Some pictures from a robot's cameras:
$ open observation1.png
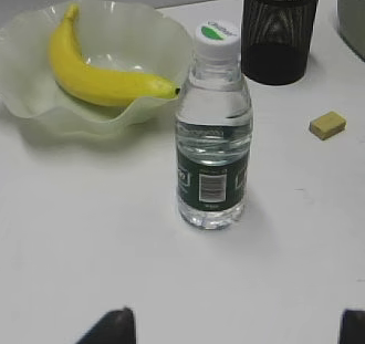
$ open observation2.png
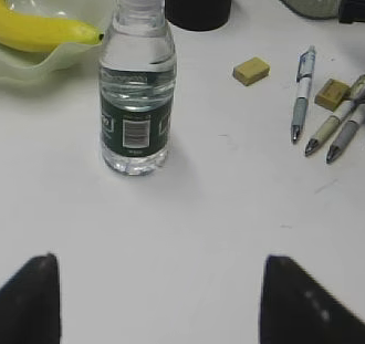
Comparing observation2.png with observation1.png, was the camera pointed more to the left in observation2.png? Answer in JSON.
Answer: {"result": "no"}
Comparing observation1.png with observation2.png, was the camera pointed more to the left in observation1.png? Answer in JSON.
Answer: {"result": "yes"}
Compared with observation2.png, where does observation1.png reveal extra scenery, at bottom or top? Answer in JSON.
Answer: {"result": "top"}
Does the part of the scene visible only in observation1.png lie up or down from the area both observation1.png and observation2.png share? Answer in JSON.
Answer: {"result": "up"}
